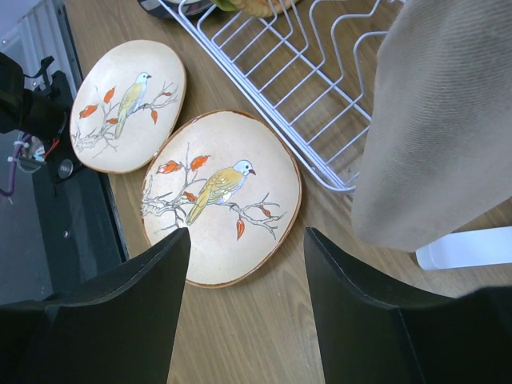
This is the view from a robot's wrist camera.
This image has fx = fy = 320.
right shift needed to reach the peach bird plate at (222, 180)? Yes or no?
no
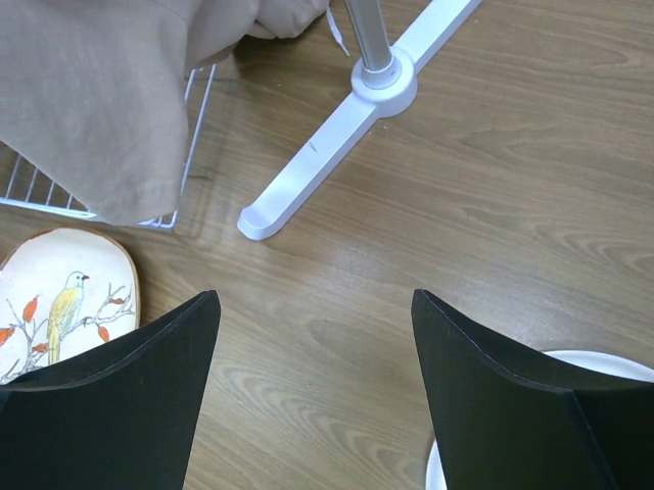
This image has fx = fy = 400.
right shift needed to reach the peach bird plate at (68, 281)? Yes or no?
no
